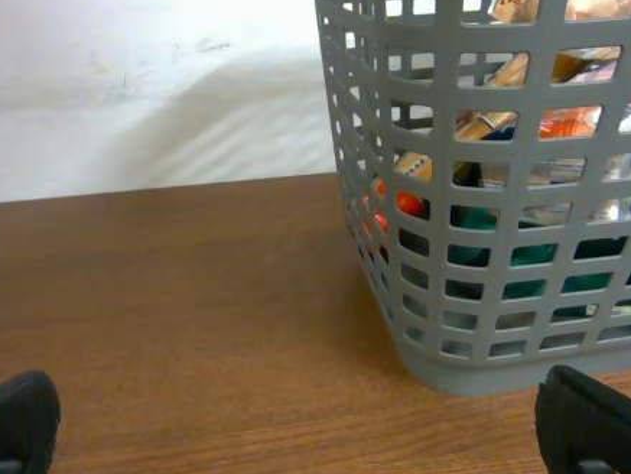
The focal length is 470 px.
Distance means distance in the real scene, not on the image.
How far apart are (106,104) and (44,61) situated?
7.9 centimetres

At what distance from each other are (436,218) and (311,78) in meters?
0.40

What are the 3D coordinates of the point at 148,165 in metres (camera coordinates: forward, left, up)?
(0.608, 0.218, 0.093)

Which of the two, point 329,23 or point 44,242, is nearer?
point 329,23

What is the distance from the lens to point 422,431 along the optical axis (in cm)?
28.9

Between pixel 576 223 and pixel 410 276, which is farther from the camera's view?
pixel 410 276

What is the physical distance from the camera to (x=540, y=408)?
0.09m

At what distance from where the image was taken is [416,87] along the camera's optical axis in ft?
0.65

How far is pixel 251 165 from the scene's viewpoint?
62.5cm

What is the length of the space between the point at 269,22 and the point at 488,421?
470mm

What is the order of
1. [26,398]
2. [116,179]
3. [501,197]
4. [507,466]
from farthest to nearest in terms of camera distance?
[116,179] → [507,466] → [501,197] → [26,398]

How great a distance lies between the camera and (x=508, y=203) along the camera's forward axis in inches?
8.22

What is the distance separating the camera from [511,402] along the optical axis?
303 mm

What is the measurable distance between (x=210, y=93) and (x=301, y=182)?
15.9 cm

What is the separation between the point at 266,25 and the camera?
54.3 cm

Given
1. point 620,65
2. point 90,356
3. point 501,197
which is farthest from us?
point 90,356

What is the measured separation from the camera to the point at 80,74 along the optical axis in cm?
54.3

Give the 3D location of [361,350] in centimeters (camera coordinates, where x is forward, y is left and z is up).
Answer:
(35.0, -3.4, -8.4)

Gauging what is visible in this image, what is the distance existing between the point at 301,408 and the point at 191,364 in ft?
0.30

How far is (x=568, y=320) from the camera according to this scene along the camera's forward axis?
0.870ft

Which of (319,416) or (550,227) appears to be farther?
(319,416)

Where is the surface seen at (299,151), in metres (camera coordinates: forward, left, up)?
(0.624, 0.021, 0.114)

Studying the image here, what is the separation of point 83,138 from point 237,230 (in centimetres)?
24.4
